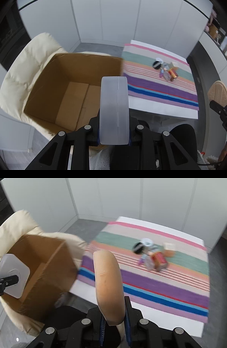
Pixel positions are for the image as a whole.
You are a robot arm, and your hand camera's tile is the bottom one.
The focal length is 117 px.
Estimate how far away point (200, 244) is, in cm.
51.8
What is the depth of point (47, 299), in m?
0.327
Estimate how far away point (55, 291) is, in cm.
35.7
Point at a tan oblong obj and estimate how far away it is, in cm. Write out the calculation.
Position in the image: (108, 282)
Edges: (95, 288), (122, 286)
Size in the image = √((122 − 95)² + (288 − 286)²) = 27 px
Actual size ≈ 1.8 cm
Distance = focal length × actual size / size in the image = 117 × 1.8 / 27 = 7.8 cm
